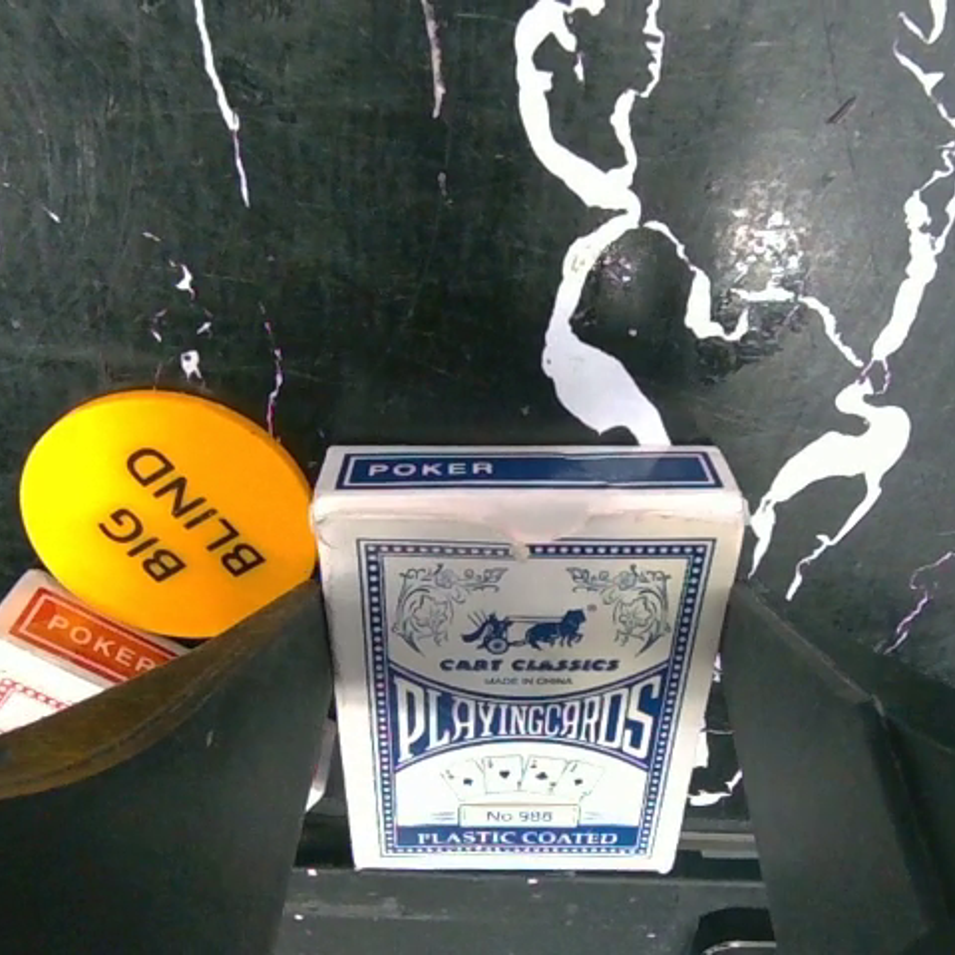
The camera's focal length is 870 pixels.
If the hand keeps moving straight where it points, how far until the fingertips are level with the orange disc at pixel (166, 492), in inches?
Still 0.4 in.

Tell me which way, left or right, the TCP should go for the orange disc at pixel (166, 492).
Left, that's it.

